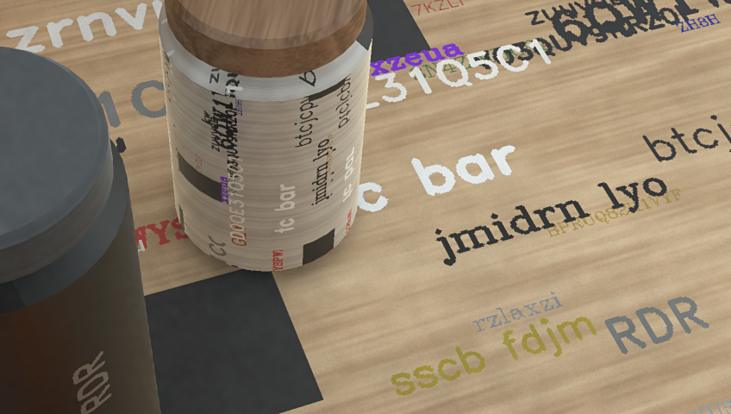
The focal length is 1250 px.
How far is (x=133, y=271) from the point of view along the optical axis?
0.966 feet

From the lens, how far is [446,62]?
0.488 metres

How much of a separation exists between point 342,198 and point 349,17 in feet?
0.255

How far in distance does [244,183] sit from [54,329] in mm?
116

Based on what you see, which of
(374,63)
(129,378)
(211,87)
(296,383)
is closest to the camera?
(129,378)

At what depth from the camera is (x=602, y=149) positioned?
0.465 m

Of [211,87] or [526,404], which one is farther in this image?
[526,404]

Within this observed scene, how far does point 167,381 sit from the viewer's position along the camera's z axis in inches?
15.51

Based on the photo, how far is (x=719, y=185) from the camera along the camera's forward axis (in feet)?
1.503

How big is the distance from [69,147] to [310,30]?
3.84 inches

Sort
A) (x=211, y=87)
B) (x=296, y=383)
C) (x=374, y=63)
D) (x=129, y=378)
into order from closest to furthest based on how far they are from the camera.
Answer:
(x=129, y=378)
(x=211, y=87)
(x=296, y=383)
(x=374, y=63)

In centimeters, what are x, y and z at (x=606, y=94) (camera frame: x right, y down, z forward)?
(9.3, -4.4, 48.3)

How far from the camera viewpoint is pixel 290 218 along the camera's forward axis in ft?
1.294

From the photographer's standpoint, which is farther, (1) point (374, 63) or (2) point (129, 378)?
(1) point (374, 63)

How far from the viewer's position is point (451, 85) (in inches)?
18.93

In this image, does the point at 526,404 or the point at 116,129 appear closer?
the point at 526,404

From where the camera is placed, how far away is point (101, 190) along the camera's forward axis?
0.264 m

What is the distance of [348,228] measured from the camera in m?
0.427

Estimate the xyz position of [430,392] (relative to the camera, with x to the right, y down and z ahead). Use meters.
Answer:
(0.021, 0.059, 0.397)

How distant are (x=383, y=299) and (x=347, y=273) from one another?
0.62 inches

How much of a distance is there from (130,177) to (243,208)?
72mm

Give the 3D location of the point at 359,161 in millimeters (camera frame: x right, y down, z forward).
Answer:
(-2, -15, 406)

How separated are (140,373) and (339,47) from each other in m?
0.105
